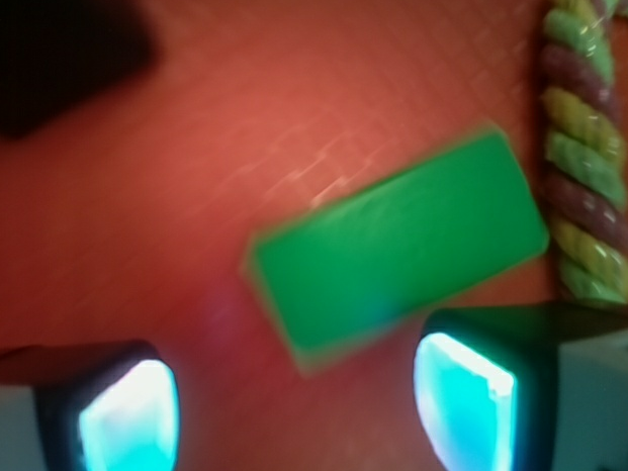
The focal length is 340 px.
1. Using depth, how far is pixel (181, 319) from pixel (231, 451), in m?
I'd say 0.038 m.
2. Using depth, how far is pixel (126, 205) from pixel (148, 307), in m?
I'd say 0.026 m.
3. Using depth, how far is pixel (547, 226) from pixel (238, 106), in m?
I'd say 0.086 m.
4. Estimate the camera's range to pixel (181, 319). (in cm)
It's about 8.1 cm away.
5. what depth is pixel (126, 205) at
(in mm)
Maybe 79 mm.
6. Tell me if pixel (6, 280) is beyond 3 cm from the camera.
Yes.
